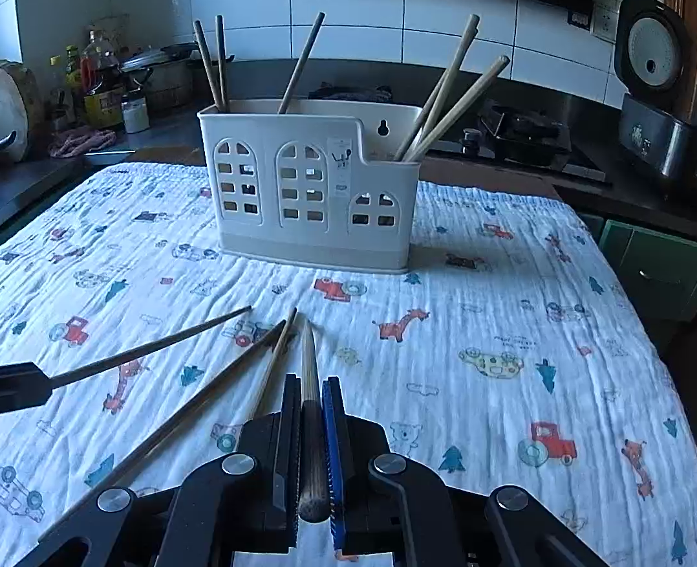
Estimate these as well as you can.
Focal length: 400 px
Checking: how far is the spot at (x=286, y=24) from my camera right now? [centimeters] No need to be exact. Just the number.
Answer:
100
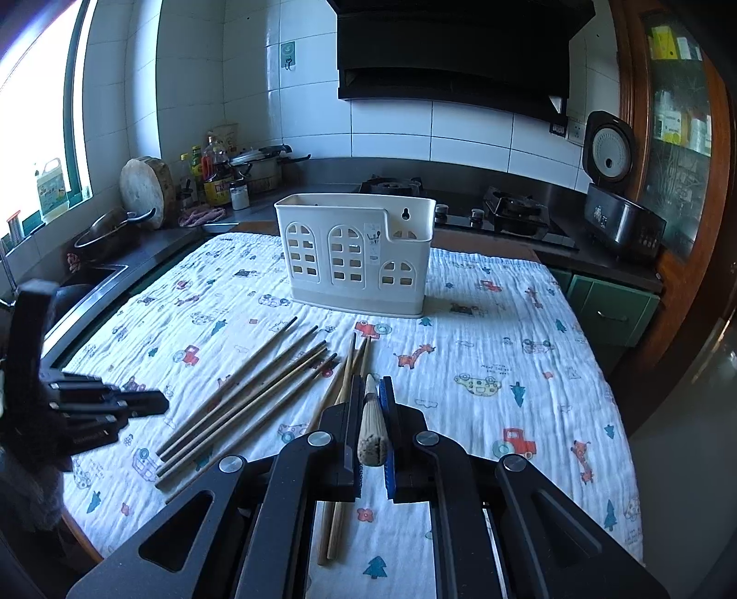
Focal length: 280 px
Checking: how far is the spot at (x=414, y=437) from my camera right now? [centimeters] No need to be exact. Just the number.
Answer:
8
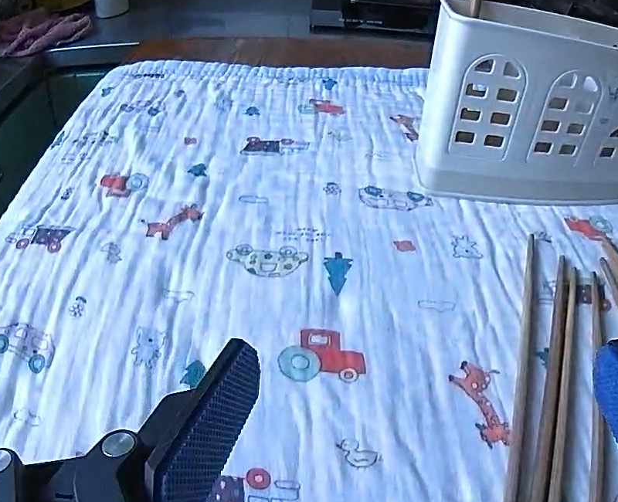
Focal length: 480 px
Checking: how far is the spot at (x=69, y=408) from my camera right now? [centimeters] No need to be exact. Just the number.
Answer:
22
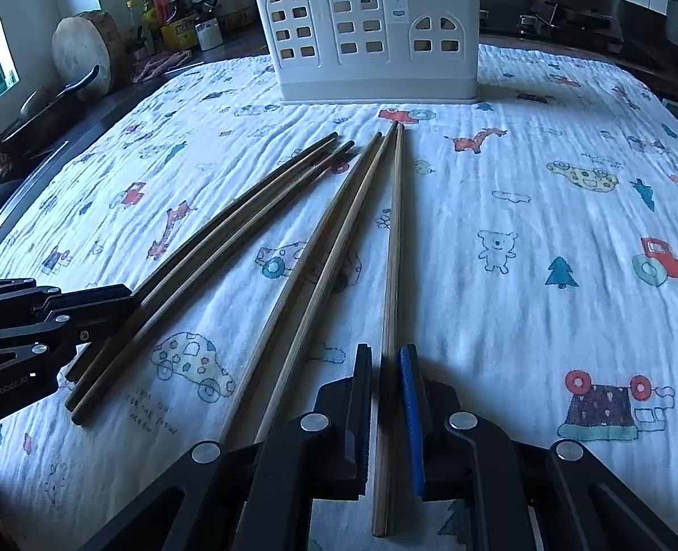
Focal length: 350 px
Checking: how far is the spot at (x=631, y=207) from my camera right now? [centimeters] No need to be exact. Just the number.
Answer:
15
